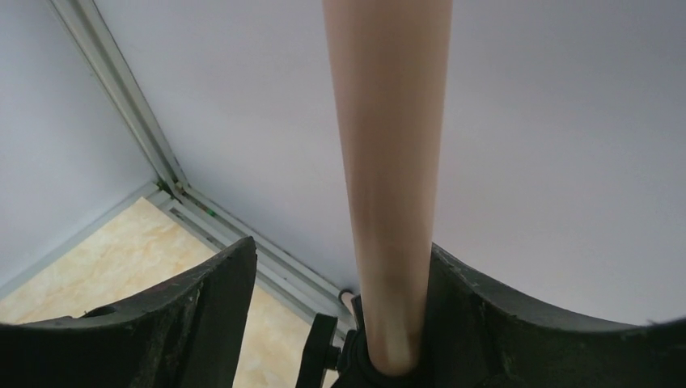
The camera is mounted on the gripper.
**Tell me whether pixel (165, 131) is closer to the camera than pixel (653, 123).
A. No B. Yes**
A.

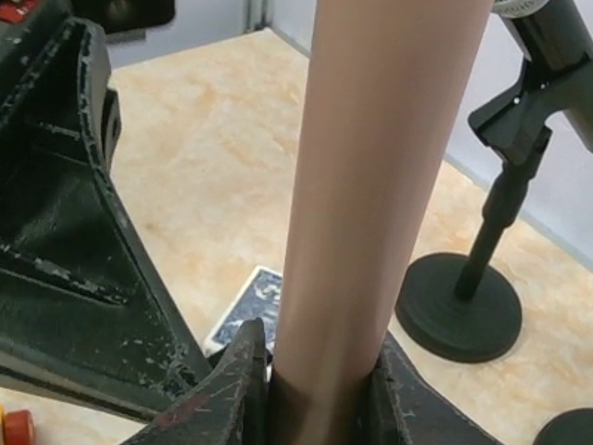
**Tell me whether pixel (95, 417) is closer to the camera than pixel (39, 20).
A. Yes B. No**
B.

